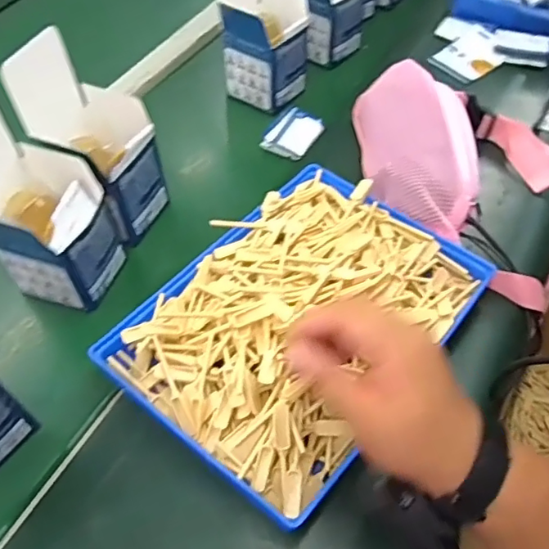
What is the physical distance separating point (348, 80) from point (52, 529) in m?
0.711

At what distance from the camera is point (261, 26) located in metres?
0.670

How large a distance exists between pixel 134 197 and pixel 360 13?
46.6cm

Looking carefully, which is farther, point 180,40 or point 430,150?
point 180,40

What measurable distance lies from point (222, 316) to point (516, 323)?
30.4 centimetres

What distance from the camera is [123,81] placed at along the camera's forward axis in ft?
2.617

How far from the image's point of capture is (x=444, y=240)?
547 millimetres

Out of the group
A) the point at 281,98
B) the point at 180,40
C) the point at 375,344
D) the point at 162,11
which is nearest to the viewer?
the point at 375,344

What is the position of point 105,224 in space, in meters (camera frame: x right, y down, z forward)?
(-0.164, -0.046, 0.542)

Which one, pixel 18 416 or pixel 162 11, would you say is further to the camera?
pixel 162 11

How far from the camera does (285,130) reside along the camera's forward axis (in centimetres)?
70.6

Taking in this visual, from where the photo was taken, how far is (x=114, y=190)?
1.774ft

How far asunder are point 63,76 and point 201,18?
1.179ft

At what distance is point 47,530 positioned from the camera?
433 mm

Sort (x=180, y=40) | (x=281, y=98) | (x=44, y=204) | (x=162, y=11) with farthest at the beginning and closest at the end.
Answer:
(x=162, y=11)
(x=180, y=40)
(x=281, y=98)
(x=44, y=204)

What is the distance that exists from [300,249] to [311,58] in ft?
1.385

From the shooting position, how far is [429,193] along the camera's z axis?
22.28 inches

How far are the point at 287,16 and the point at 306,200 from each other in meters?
0.284

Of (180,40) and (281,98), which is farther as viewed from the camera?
(180,40)

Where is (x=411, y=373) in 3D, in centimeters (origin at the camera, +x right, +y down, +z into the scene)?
(8.0, 5.8, 30.3)

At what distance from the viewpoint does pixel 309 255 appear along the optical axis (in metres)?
0.516

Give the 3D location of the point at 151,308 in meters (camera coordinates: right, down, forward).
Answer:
(-0.112, 0.034, 0.502)

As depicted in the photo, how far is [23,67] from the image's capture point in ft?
1.686
